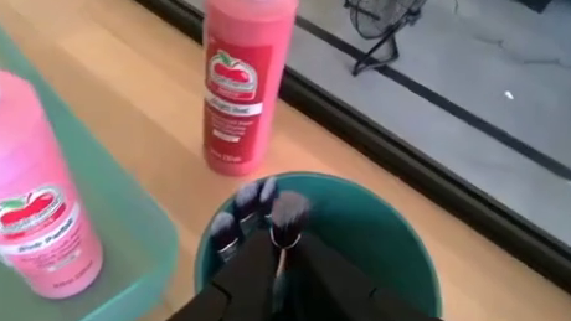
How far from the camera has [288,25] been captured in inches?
8.53

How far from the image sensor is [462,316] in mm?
271

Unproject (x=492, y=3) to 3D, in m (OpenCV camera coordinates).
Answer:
(1.105, -0.846, 2.317)

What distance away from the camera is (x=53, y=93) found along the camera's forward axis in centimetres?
32.3

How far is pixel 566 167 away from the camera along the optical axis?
1649 millimetres

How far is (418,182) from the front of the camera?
32.7cm

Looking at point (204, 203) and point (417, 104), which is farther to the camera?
point (417, 104)

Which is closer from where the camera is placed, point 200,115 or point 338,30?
point 200,115

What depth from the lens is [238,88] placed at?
0.238 metres

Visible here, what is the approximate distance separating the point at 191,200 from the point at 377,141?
15.3 cm

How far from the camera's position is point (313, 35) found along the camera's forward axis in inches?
73.98

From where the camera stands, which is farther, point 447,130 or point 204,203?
point 447,130

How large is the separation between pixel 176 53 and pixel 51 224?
0.814ft

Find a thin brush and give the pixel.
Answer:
(288,218)

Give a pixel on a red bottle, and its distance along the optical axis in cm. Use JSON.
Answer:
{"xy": [248, 66], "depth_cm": 22.5}

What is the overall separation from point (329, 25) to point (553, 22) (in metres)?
1.262

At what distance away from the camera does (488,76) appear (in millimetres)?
1921

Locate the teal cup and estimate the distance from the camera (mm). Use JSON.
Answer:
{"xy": [374, 239], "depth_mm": 168}

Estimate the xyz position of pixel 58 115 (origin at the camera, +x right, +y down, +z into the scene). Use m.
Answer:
(-0.183, -0.036, 0.311)

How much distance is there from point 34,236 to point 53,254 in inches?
0.91
